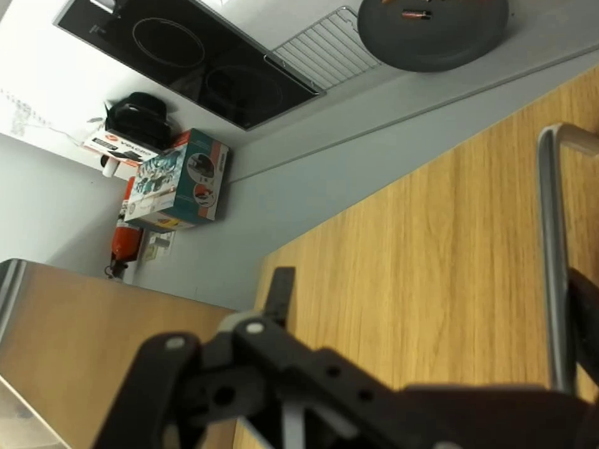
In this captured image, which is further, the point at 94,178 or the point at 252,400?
the point at 94,178

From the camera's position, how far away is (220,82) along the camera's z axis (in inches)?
42.80

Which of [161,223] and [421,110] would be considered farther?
[161,223]

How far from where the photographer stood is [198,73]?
42.08 inches

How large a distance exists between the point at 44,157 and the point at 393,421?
1747mm

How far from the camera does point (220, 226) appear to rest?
1345 millimetres

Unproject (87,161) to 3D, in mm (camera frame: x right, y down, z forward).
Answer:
(-722, -217, 1618)

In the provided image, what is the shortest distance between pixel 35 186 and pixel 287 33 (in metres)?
1.09

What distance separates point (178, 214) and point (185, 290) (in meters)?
0.25

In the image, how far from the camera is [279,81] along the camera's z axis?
1051mm

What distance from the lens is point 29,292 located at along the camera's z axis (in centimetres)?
38.3

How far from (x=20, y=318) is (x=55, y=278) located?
3.9cm

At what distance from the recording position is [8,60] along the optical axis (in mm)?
1145

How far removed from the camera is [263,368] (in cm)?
10.4

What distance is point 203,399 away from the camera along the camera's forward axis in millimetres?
111

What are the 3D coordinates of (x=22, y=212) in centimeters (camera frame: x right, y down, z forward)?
(-88.0, -3.7, 151.8)
